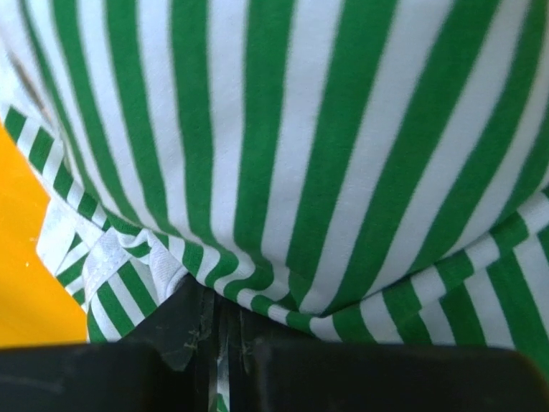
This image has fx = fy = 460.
> which one closer to camera, the surface at (x=248, y=241) or the surface at (x=24, y=286)?
A) the surface at (x=24, y=286)
B) the surface at (x=248, y=241)
B
> Estimate the distance between the camera and the surface at (x=416, y=210).
A) 8.8 cm
B) 4.5 cm
A
> How far does the camera sit from the surface at (x=66, y=107)?
A) 7.7 cm
B) 15.1 cm
A
